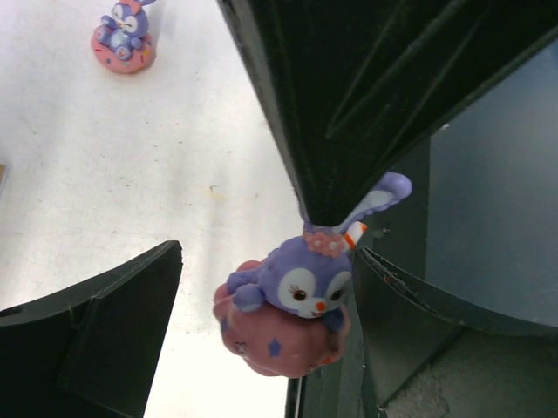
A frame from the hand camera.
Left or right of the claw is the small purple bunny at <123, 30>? left
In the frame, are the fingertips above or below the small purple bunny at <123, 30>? below
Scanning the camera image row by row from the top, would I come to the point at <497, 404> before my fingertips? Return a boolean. false
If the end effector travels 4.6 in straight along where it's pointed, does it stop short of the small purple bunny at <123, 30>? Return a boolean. true
